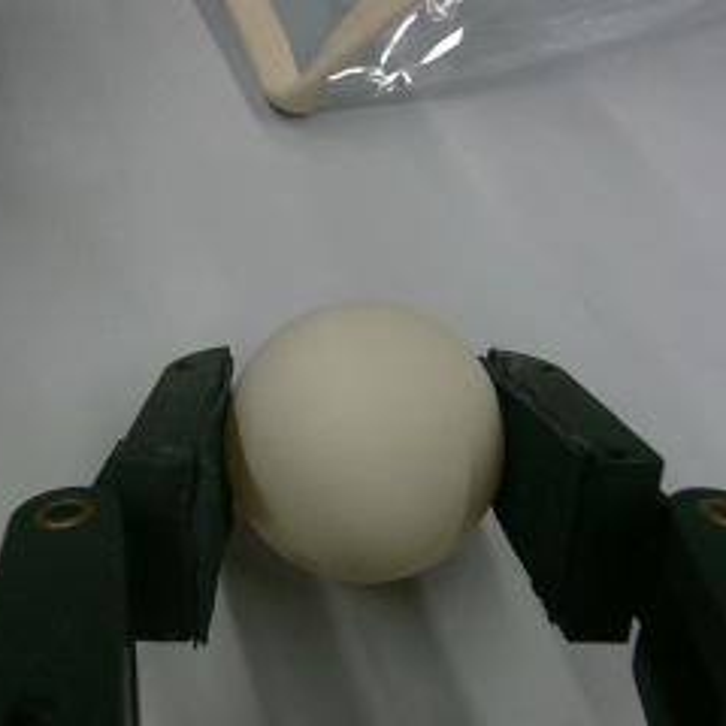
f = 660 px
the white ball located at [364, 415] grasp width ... 0.032 m.
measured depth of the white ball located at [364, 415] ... 0.068 m.
